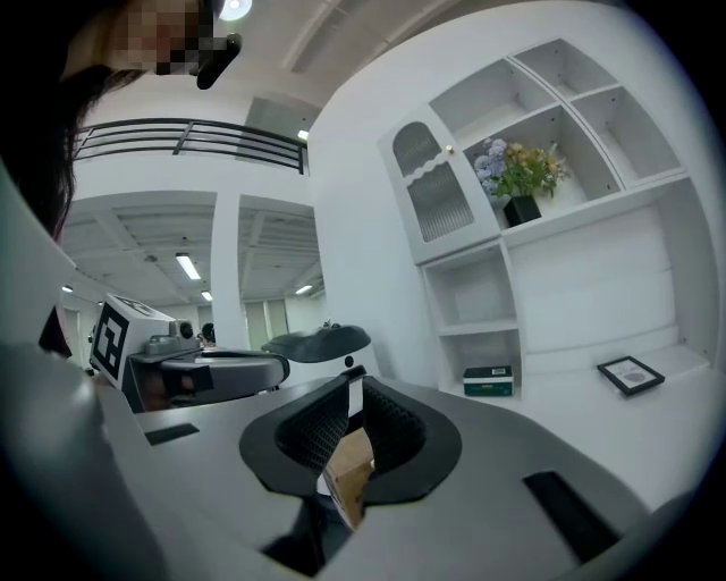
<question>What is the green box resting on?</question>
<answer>A white shelf</answer>
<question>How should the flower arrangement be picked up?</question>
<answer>Grip its base gently, avoiding the petals</answer>
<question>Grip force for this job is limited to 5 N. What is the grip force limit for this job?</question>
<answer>5 N</answer>
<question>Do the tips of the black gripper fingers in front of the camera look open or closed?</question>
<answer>Closed or nearly closed</answer>
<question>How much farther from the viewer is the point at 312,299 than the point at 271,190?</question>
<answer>4452mm</answer>
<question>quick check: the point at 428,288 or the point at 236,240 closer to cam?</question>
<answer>the point at 428,288</answer>
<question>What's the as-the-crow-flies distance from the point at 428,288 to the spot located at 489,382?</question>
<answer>378mm</answer>
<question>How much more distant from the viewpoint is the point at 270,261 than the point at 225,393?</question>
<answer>3169mm</answer>
